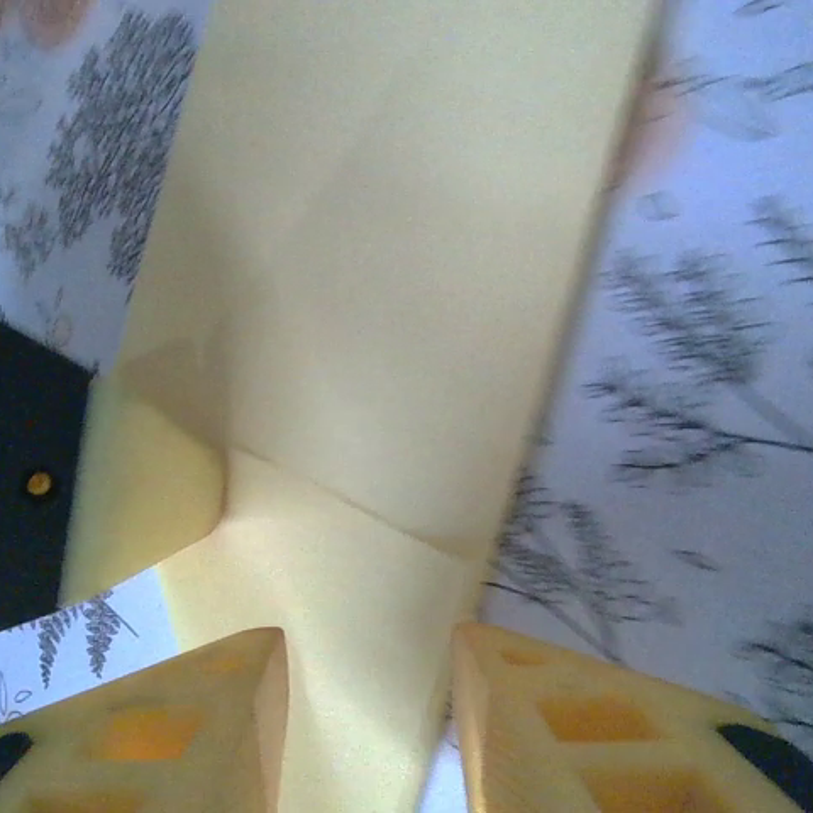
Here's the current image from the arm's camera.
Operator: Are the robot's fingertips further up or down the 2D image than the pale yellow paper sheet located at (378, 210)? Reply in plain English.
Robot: The robot's fingertips are further down in the 2D image.
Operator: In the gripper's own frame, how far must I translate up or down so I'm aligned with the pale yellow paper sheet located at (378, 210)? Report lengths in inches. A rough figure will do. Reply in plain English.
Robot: In the end effector's frame, the vertical correction needed to align with the pale yellow paper sheet located at (378, 210) is 2 inches up.
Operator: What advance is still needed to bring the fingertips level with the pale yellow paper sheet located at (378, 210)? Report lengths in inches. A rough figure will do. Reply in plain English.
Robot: Depth-wise, along the approach, the pale yellow paper sheet located at (378, 210) lies in front of the fingers by 2 inches.
